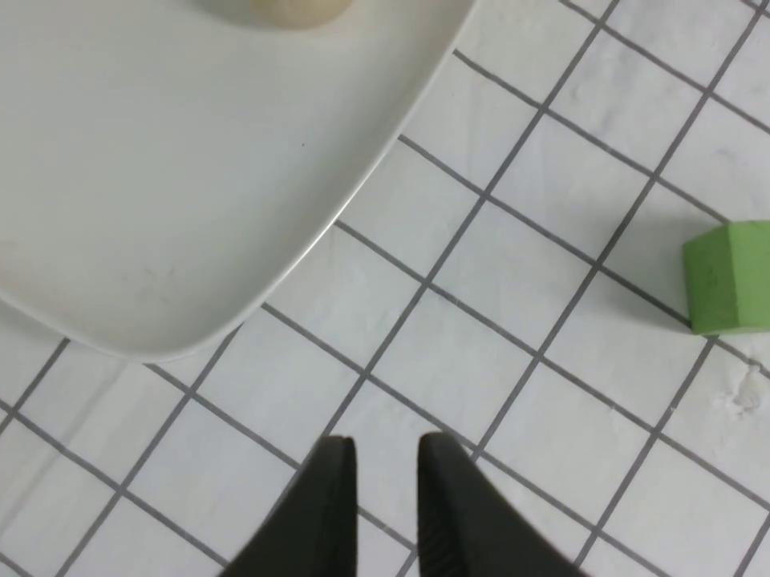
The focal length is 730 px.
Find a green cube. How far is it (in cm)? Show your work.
Pixel: (765, 285)
Endpoints: (759, 221), (769, 330)
Size in pixels = √((769 - 759)² + (330 - 221)²) = 109 px
Physical size ≈ 3.5 cm
Depth = focal length · physical size / size in pixels = 730 · 3.5 / 109 = 23.4 cm
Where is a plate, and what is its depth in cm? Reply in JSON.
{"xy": [119, 149], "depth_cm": 27.0}
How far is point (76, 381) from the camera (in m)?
0.264
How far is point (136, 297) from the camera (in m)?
0.260
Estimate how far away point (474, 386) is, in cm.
26.3
